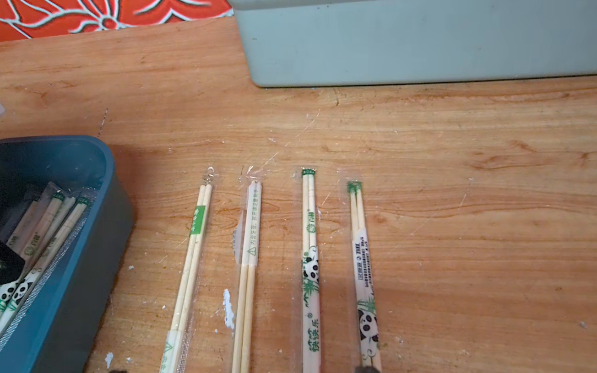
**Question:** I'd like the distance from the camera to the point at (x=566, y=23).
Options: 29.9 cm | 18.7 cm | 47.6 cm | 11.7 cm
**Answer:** 29.9 cm

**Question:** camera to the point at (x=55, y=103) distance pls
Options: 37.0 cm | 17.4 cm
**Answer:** 37.0 cm

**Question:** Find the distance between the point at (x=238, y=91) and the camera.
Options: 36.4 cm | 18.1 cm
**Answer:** 36.4 cm

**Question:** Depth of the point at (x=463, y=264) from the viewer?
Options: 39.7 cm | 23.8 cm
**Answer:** 23.8 cm

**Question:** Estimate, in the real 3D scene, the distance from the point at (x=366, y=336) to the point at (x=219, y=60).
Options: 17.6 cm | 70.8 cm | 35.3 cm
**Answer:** 35.3 cm

